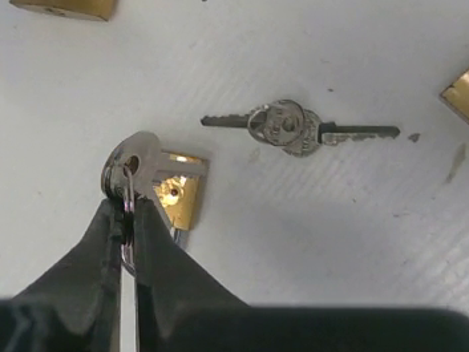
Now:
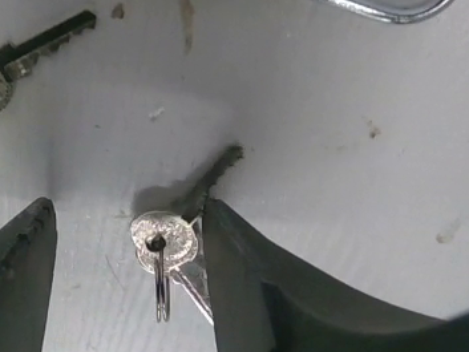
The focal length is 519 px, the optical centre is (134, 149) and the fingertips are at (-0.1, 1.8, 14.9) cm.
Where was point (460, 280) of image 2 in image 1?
out of view
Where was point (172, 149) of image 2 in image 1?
[398, 245]
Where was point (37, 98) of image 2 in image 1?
[327, 163]
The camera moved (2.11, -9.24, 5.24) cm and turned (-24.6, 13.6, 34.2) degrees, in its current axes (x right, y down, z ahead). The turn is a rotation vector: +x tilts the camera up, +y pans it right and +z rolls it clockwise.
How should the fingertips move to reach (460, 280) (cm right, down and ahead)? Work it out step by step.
Same point in image 1: out of view, so can't triangulate
Depth ~ 15.6 cm
Right of the camera = (x - centre x) * depth / focal length = (460 - 134) * 15.6 / 519 = 9.8 cm
Down from the camera = (y - centre y) * depth / focal length = (280 - 149) * 15.6 / 519 = 3.9 cm
From the fingertips = (right, down, depth) - fingertips = (9.8, 3.9, 15.6) - (-0.1, 1.8, 14.9) = (9.9, 2.1, 0.7) cm
If I closed now, would that point be between the fingertips? no
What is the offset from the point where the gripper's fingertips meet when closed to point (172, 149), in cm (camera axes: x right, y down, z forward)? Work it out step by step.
Same point in image 1: (398, 245)
Lens distortion: small
Without the rotation = (398, 245) rotated by (24.6, -13.6, -34.2) degrees = (217, -97)
Shift in y = -97 - 149 = -246 px
Pixels from centre = -97 - 149 = -246 px
Depth = (focal length * move down - pixels from centre * move ahead) / shift = (519 * (-9.24) - (-246) * 5.24) / (-246) = (-4795.56 - (-1289.04)) / (-246) = -3506.52 / (-246) = 14.3 cm
Right of the camera = (x - centre x) * depth / focal length = (172 - 134) * 14.3 / 519 = 1.0 cm
Down from the camera = (y - centre y) * depth / focal length = (149 - 149) * 14.3 / 519 = 0.0 cm
From the fingertips = (right, down, depth) - fingertips = (1.0, 0.0, 14.3) - (-0.1, 1.8, 14.9) = (1.1, -1.8, -0.6) cm
If I closed now, would that point be between the fingertips? maybe
